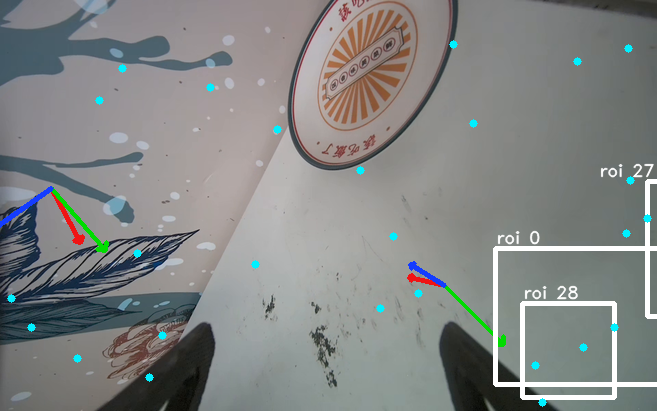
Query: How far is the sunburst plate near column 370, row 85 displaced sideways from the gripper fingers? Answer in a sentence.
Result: To be in line with the sunburst plate near column 370, row 85, the fingertips should slide 4.2 centimeters right.
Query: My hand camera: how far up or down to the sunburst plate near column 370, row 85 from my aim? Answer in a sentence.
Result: On the wrist cam picture, the sunburst plate near column 370, row 85 is away from where the fingers aim, vertically, by 8.2 centimeters up.
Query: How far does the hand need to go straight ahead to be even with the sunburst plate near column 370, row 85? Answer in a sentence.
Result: Along the gripper's pointing direction, the sunburst plate near column 370, row 85 lies ahead of the fingertips by 17.0 centimeters.
